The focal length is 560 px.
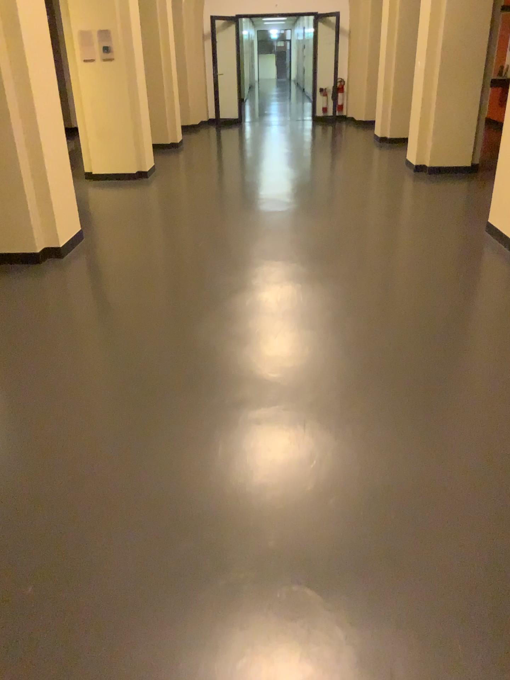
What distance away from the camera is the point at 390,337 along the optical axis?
10.1 ft

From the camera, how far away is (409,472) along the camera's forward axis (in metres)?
2.08

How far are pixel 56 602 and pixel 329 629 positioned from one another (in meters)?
0.78

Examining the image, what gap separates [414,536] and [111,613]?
951mm

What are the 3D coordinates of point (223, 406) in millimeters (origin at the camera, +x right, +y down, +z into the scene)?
(-138, 330, 2514)

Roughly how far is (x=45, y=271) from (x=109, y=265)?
18.6 inches

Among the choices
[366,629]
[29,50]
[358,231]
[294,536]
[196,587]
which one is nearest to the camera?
[366,629]

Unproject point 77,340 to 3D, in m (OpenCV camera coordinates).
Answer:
(-0.99, 0.04, 3.15)

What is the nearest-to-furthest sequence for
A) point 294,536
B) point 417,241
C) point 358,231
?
point 294,536
point 417,241
point 358,231

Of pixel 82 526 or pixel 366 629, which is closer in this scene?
pixel 366 629

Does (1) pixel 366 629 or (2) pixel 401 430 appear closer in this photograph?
(1) pixel 366 629

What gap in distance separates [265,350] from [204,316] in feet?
1.92

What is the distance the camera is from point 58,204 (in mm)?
4410

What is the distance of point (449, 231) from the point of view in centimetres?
477

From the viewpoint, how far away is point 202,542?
180 centimetres

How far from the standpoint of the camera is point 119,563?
1729mm

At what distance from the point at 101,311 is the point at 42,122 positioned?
1.66 m

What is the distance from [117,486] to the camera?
205cm

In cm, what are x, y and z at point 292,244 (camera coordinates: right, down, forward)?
(31, -72, 462)

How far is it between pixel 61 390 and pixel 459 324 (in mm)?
2169

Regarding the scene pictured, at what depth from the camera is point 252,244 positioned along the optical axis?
4.64 meters

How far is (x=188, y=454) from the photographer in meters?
2.21

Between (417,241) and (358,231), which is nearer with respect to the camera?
(417,241)
